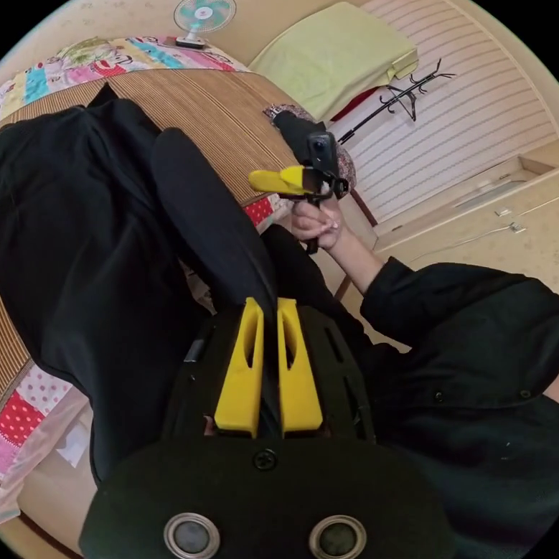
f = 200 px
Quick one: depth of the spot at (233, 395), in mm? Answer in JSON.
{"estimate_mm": 65}
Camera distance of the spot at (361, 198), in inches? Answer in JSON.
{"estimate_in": 93.6}
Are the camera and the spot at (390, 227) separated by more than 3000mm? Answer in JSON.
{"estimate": false}
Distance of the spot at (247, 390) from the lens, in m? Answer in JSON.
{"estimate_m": 0.067}
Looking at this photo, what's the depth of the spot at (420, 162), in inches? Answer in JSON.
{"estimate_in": 67.1}
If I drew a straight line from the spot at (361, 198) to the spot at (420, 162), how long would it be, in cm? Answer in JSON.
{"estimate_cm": 87.3}
